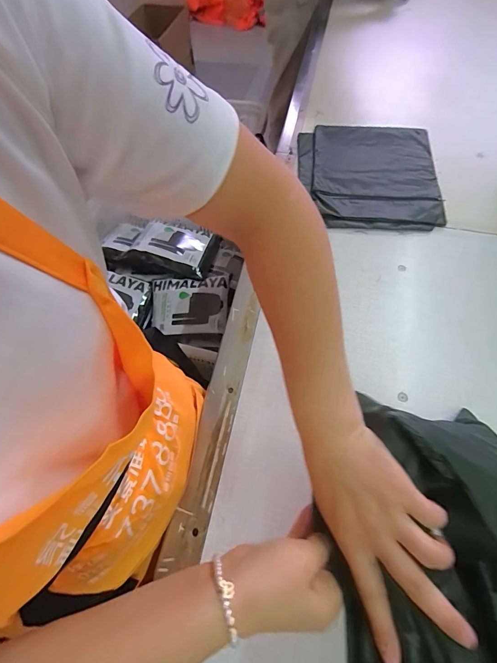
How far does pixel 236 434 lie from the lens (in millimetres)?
508

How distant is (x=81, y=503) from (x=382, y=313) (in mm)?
488

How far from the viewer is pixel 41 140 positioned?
0.17m

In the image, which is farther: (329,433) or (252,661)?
(252,661)

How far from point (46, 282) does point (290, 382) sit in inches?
7.86

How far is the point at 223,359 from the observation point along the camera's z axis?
0.55m

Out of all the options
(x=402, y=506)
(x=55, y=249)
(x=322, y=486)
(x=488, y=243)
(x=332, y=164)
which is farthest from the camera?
(x=332, y=164)

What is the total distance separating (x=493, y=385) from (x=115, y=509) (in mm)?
521

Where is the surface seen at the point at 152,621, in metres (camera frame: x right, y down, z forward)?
(-0.060, 0.184, 0.242)

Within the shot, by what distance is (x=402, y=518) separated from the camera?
260 millimetres

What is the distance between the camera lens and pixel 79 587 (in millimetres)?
338

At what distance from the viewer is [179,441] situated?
41.2 cm

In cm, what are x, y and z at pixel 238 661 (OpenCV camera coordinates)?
(-0.9, 35.5, 40.9)

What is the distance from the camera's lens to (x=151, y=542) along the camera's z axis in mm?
399

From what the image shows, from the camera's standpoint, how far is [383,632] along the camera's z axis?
259 mm

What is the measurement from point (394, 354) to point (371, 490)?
31.6cm

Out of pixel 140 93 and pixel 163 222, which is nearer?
pixel 140 93

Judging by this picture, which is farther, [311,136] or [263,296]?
[311,136]

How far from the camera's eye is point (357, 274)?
613mm

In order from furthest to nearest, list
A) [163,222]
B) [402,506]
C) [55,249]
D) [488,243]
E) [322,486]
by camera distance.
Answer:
[163,222], [488,243], [322,486], [402,506], [55,249]

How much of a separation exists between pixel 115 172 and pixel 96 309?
0.09m

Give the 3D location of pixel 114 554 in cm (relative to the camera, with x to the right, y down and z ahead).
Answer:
(-12.2, 20.4, 34.5)

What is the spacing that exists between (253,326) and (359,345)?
174 mm
